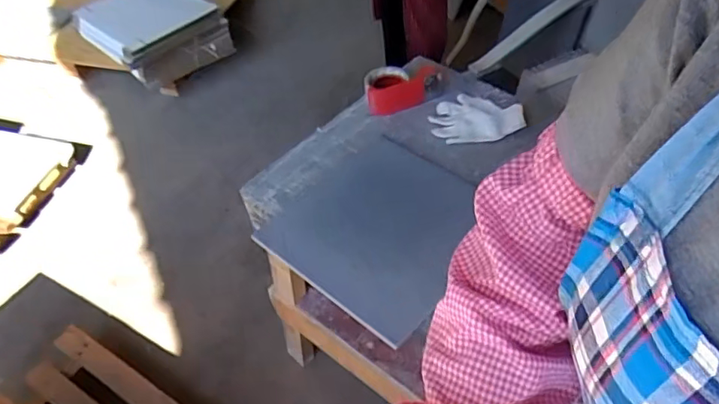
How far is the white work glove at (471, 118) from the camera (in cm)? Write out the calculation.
Edge pixels: (427, 120), (524, 116)
Physical size ≈ 18.1 cm
Size in the image = √((524 − 427)² + (120 − 116)²) = 97 px
Focal length ≈ 540 px
Distance from the camera = focal length × physical size ÷ size in the image = 540 × 18.1 ÷ 97 = 100.8 cm
